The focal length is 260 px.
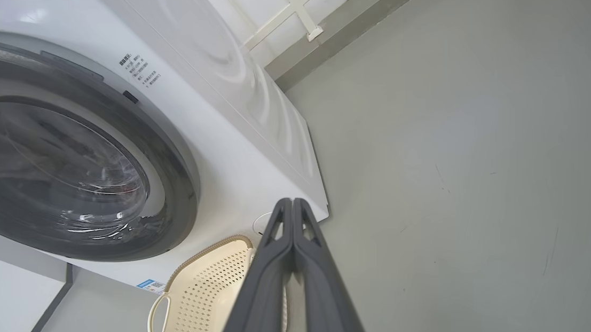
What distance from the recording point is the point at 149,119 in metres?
0.347

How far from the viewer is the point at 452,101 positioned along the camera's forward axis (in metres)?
0.594

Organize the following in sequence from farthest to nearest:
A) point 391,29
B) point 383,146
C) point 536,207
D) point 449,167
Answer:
point 391,29
point 383,146
point 449,167
point 536,207

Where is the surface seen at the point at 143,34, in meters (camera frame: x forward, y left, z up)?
(0.319, 0.193, 0.167)

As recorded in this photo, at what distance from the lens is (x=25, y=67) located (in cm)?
27.4

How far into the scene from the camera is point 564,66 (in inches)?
18.75

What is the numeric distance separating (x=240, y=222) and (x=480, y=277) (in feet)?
1.395

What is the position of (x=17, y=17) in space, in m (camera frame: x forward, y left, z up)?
(0.274, 0.327, 0.174)

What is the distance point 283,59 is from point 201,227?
2.925ft

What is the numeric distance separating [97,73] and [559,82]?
2.470 feet

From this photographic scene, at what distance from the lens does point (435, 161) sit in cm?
53.0

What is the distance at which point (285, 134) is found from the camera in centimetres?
61.2

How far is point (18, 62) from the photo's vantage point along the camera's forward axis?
269 millimetres

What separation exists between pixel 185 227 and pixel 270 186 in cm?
17.6

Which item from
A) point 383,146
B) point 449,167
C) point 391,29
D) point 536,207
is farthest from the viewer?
point 391,29

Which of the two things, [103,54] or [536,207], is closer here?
[103,54]

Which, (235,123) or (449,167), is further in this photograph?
(449,167)

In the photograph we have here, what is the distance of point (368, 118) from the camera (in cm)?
73.4

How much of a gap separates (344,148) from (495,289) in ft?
1.458

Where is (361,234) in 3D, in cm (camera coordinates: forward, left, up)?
(53.2, -13.2, -13.7)

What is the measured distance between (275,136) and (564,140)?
48.2 cm

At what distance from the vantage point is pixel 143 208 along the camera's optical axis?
48.4 cm

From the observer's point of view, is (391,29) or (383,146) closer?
(383,146)
